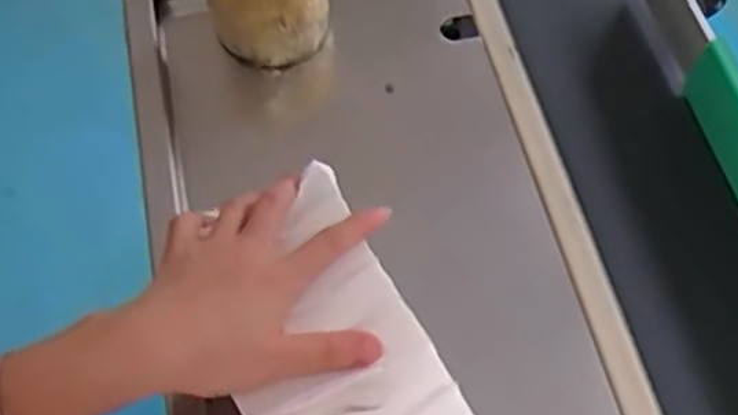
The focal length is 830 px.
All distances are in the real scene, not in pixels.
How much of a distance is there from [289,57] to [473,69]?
133mm

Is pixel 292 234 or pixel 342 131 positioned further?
pixel 342 131

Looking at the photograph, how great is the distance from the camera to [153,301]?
394mm

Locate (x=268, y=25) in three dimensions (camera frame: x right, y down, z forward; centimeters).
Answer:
(-6.6, -12.1, 54.9)

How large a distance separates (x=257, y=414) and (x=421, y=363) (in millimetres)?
83

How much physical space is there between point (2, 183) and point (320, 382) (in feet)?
4.470

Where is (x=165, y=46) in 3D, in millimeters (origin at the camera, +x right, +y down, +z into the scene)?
(-145, -116, 598)

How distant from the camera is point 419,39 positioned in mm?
606

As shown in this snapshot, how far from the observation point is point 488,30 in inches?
23.72

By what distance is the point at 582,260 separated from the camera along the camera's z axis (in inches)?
20.62

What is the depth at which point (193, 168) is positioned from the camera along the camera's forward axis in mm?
627

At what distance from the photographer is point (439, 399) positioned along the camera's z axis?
0.412m

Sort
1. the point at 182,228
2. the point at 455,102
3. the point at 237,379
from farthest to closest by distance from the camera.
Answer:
1. the point at 455,102
2. the point at 182,228
3. the point at 237,379

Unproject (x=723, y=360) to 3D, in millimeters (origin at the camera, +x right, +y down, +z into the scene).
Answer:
(251, 109, 579)

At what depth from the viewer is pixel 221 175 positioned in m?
0.625

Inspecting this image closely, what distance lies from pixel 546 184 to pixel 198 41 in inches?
10.61

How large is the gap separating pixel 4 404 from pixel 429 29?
37.7 cm

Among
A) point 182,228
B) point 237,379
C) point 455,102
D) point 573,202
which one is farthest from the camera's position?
point 455,102

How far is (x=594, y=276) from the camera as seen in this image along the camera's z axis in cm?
51.8

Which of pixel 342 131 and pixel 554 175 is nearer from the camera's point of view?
pixel 554 175

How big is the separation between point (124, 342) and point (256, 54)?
0.858 feet

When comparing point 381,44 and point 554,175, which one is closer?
point 554,175

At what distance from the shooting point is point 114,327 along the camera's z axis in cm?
38.4
